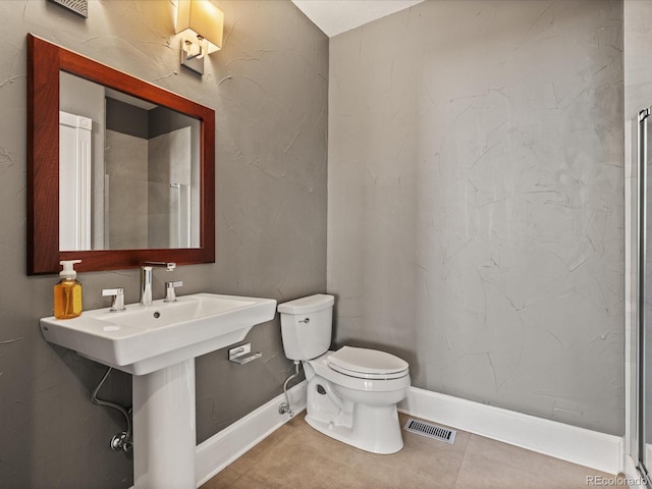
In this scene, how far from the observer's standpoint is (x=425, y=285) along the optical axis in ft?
7.00

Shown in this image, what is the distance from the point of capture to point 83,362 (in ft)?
3.89

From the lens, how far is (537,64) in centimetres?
183

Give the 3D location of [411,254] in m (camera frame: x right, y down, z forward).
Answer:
(0.53, 0.06, 2.18)

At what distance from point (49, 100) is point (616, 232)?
2356mm

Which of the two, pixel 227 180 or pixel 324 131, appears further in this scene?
pixel 324 131

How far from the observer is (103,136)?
1.26m

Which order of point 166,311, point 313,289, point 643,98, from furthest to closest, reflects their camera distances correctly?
point 313,289
point 643,98
point 166,311

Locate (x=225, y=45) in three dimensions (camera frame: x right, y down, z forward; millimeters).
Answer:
(-483, -959, 1688)

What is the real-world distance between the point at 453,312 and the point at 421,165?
899 millimetres

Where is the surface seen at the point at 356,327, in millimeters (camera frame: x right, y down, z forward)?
(204, 563, 2377)

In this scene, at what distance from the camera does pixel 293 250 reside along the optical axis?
2172 millimetres

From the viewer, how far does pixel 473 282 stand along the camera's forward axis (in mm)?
1998

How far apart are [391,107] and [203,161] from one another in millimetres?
1275

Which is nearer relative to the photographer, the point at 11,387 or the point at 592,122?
the point at 11,387

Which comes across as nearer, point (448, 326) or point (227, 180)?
point (227, 180)

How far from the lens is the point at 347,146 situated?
2.41 meters

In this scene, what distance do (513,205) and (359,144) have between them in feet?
3.39

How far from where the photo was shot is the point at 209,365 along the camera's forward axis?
1.63 m

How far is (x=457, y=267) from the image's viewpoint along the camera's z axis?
2037 mm

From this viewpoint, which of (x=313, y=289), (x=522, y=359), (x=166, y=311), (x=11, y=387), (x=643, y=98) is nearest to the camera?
(x=11, y=387)

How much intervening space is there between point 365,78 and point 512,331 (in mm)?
1800

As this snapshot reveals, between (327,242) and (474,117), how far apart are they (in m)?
1.20
